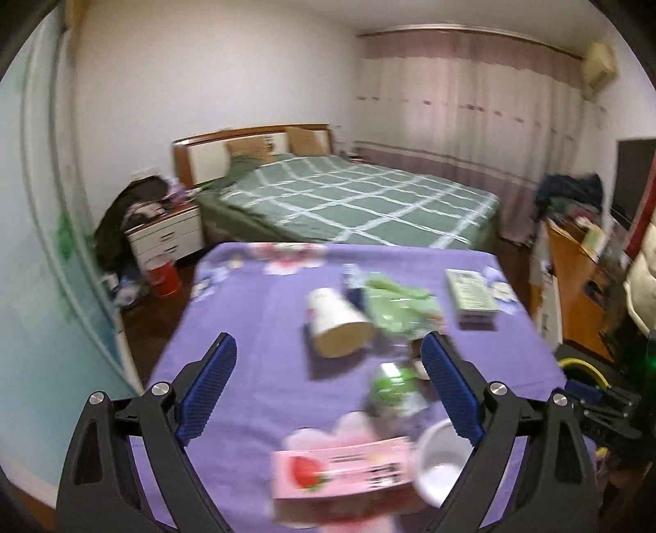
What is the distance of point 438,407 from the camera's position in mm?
248

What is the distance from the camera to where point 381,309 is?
362mm

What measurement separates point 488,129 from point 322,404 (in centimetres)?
314.5

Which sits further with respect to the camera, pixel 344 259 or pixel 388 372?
pixel 344 259

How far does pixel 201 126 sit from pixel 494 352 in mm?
2478

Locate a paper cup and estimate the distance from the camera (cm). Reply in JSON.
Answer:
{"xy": [336, 324], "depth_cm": 29.5}

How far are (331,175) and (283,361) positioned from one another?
2060 mm

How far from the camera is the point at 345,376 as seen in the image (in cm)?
29.6

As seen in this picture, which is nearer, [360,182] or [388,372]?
[388,372]

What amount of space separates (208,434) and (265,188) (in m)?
1.728

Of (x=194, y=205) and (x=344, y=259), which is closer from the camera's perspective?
(x=344, y=259)

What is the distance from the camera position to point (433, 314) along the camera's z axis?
0.372 m

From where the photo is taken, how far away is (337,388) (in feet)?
0.924

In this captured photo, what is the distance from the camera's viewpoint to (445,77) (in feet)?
6.939

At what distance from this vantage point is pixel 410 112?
8.670 ft

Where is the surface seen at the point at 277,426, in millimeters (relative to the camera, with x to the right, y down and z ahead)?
(-52, 172, 236)

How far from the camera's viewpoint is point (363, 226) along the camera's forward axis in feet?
3.671

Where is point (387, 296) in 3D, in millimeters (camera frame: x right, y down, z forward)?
(97, 42, 385)
